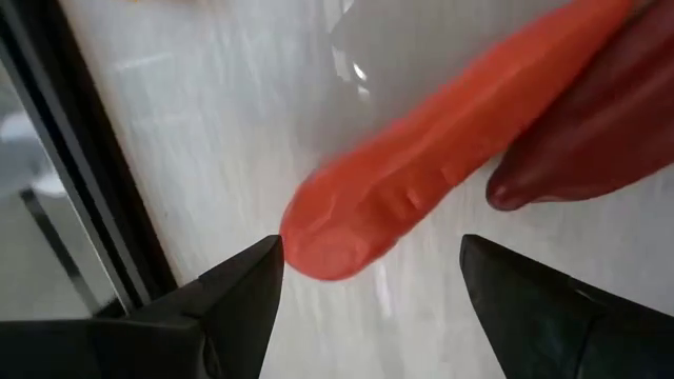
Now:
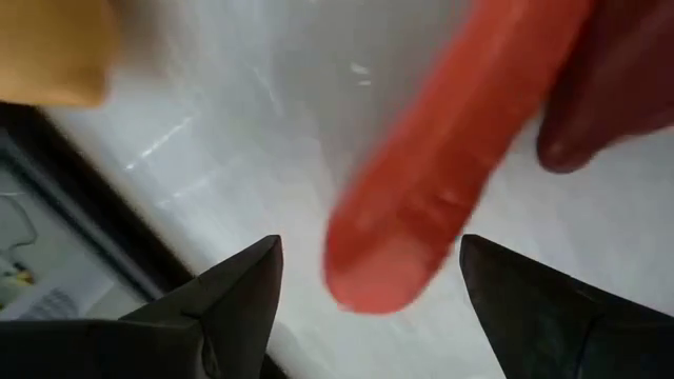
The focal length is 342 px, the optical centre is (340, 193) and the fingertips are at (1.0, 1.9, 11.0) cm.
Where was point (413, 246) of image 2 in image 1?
[370, 229]
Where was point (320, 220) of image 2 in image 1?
[291, 189]
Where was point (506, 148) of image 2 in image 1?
[468, 175]
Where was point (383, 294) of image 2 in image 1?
[329, 263]
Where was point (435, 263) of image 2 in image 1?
[380, 249]
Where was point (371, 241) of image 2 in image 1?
[336, 215]
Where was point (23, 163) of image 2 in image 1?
[21, 38]
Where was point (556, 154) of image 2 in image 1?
[501, 195]
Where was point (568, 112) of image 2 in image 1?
[518, 165]
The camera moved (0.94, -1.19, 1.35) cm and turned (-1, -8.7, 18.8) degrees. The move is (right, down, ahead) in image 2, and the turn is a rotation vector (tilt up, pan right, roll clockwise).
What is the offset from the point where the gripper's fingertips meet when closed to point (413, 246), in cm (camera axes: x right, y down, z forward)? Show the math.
In image 1: (370, 229)
Lens distortion: small
With the camera's turn undone = (370, 229) rotated by (1, 8.7, -18.8) degrees = (432, 203)
Disparity in y = 203 - 246 = -43 px
Pixels from centre = 203 - 193 = 10 px
Depth = (focal length * move down - pixels from centre * move ahead) / disparity = (342 * (-1.19) - 10 * 1.35) / (-43) = (-406.98 - 13.5) / (-43) = -420.48 / (-43) = 9.8 cm
Right of the camera = (x - centre x) * depth / focal length = (413 - 340) * 9.8 / 342 = 2.1 cm
Down from the camera = (y - centre y) * depth / focal length = (246 - 193) * 9.8 / 342 = 1.5 cm
Offset = (right, down, depth) - fingertips = (2.1, 1.5, 9.8) - (1.0, 1.9, 11.0) = (1.1, -0.4, -1.2) cm
Between the fingers? yes
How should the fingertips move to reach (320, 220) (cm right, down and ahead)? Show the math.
In image 1: (291, 189)
Lens distortion: small
With the camera's turn undone = (291, 189) rotated by (1, 8.7, -18.8) degrees = (343, 191)
Disparity in y = 191 - 220 = -29 px
Pixels from centre = 191 - 193 = -2 px
Depth = (focal length * move down - pixels from centre * move ahead) / disparity = (342 * (-1.19) - (-2) * 1.35) / (-29) = (-406.98 - (-2.7)) / (-29) = -404.28 / (-29) = 13.9 cm
Right of the camera = (x - centre x) * depth / focal length = (320 - 340) * 13.9 / 342 = -0.8 cm
Down from the camera = (y - centre y) * depth / focal length = (220 - 193) * 13.9 / 342 = 1.1 cm
Offset = (right, down, depth) - fingertips = (-0.8, 1.1, 13.9) - (1.0, 1.9, 11.0) = (-1.8, -0.8, 2.9) cm
Between the fingers? no
